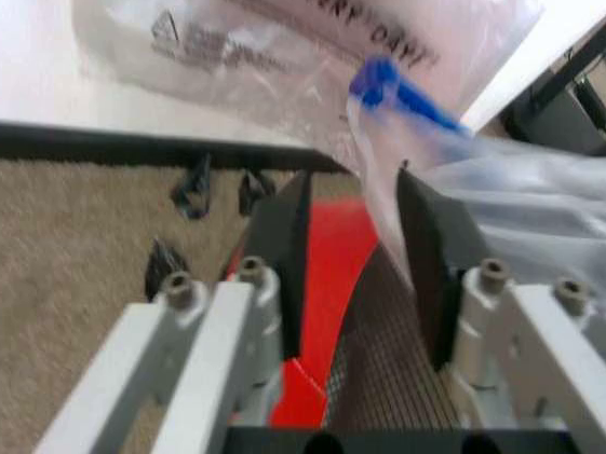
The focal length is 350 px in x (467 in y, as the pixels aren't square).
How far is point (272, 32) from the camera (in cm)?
30.1
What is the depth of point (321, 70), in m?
0.331
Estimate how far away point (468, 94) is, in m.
0.341
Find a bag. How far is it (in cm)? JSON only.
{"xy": [255, 27], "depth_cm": 29.4}
